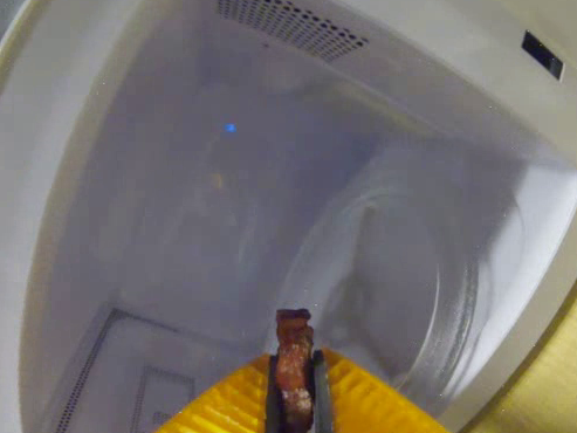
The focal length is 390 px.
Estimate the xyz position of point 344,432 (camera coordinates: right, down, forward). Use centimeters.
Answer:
(1.6, 6.8, 8.7)

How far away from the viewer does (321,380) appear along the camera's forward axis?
11.6 centimetres

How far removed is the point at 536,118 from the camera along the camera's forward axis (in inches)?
4.54

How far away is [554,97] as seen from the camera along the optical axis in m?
0.113

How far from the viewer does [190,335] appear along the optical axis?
0.408 meters

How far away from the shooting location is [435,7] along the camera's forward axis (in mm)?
94

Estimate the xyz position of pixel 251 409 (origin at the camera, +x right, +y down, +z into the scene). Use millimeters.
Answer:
(-11, 67, 100)

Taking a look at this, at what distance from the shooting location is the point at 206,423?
9.1 cm

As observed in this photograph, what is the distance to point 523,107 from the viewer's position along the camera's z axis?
4.43 inches

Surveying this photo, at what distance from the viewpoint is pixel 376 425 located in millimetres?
89

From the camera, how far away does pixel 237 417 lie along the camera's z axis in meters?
0.095

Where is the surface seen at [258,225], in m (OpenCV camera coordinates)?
(-0.032, 0.010, 0.388)
